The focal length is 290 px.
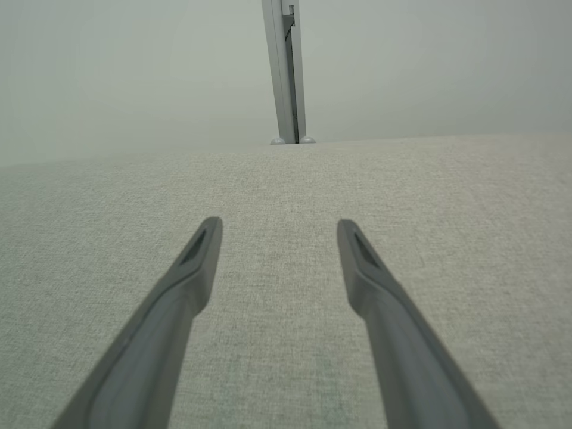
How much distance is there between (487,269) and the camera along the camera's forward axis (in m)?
0.19

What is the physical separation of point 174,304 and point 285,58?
61.8cm

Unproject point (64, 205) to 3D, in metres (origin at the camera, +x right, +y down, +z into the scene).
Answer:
(-0.244, -0.010, 0.316)

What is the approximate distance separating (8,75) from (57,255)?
2.431ft

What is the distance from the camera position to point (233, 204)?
0.28 metres

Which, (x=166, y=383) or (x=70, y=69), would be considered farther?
(x=70, y=69)

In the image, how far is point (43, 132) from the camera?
0.77m

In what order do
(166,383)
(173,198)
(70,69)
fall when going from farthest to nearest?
(70,69)
(173,198)
(166,383)

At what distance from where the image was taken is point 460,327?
0.531 feet

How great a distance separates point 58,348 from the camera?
0.18 m

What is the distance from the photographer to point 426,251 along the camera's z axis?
206mm

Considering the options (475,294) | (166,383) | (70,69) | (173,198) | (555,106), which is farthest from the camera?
(70,69)

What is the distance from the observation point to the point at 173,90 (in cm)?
65.0

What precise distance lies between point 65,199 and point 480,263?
1.348 ft

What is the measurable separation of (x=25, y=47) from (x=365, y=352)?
907 mm

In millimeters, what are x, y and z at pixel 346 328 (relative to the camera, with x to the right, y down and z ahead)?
(35, 65, 167)

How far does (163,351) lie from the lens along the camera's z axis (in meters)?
0.06

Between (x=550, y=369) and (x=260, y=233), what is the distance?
191 millimetres

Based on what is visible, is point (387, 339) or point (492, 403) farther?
point (492, 403)

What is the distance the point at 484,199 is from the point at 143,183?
13.61 inches

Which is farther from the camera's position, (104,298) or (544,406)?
(104,298)

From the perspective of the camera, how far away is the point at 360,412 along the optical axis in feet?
0.45

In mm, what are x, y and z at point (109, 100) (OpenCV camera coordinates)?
(-421, -272, 683)
